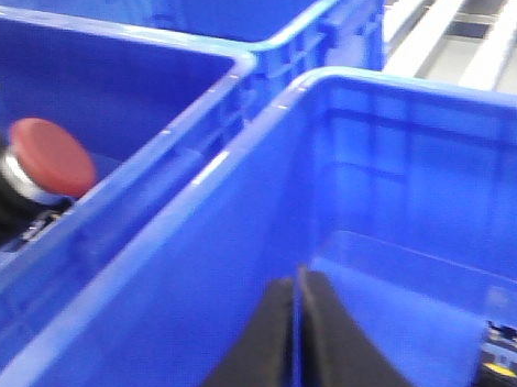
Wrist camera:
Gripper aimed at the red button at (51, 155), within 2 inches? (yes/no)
No.

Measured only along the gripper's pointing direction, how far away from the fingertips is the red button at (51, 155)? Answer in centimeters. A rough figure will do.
The approach depth from the fingertips to the red button at (51, 155) is about 11 centimeters.

